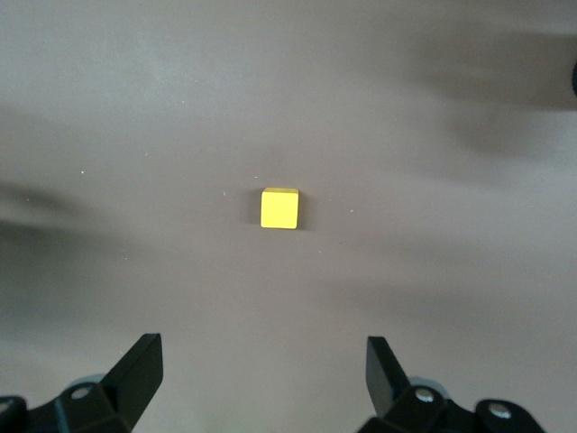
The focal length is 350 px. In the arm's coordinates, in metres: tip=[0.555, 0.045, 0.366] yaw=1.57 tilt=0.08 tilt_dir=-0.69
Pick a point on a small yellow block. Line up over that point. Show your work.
Small yellow block: at (279, 207)
Going straight down, the gripper lands at: (292, 219)
Error right in the picture ≈ -0.018 m
Error up in the picture ≈ 0.017 m
Picture right, in the arm's axes = (cos(yaw), sin(yaw)) = (cos(1.57), sin(1.57)) = (0.001, 1.000)
Picture up, in the arm's axes = (-sin(yaw), cos(yaw)) = (-1.000, 0.001)
Move = error right × picture right + error up × picture up = -0.018 × (0.001, 1.000) + 0.017 × (-1.000, 0.001) = (-0.017, -0.018) m
New position = tip + move = (0.555, 0.045) + (-0.017, -0.018) = (0.538, 0.027) m
Distance to move = √((-0.017)² + (-0.018)²) = 0.025 m
Lined up to begin with (within 0.02 m)? 0.025 ≥ 0.02, so no
